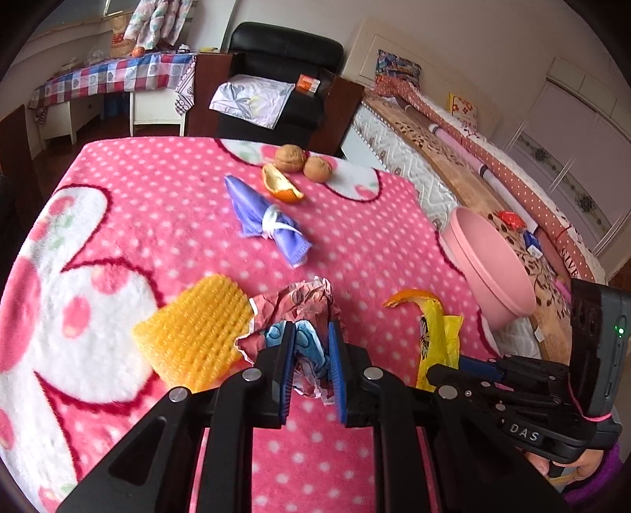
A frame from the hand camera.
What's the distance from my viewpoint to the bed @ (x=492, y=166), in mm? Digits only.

675

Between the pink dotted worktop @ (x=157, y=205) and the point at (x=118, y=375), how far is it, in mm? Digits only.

155

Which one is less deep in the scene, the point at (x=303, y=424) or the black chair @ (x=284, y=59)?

point at (x=303, y=424)

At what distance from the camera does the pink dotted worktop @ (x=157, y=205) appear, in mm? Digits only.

190

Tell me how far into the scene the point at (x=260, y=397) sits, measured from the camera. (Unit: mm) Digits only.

70

